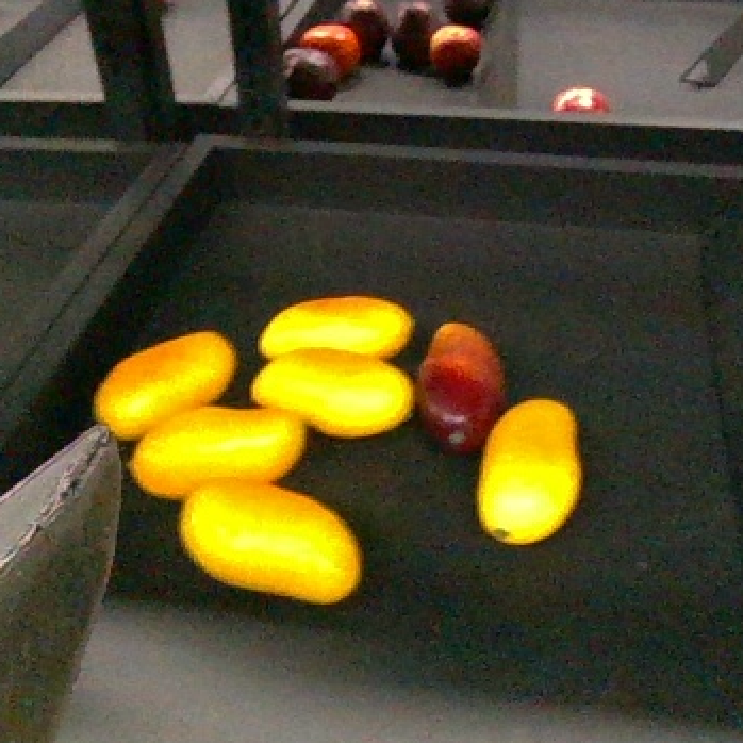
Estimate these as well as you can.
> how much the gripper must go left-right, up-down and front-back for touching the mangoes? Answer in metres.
Left 0.084 m, down 0.331 m, forward 0.291 m.
